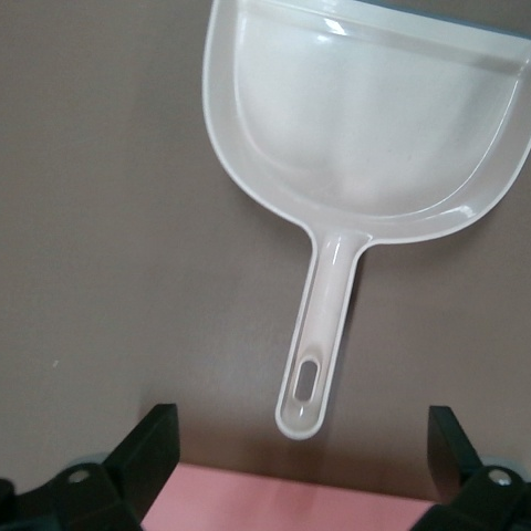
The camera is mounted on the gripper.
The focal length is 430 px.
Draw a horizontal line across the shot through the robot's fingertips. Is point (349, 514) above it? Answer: no
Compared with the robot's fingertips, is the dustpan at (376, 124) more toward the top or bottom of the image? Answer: top
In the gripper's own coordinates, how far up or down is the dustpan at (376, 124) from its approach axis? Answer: up by 6.2 inches
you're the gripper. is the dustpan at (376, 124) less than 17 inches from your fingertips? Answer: yes
